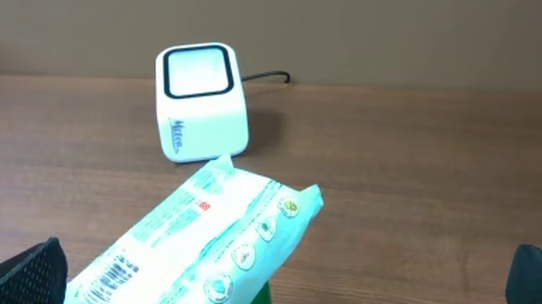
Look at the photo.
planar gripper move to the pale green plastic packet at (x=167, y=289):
1.9 inches to the left / 3.0 inches down
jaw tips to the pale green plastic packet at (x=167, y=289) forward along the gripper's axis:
2.5 inches
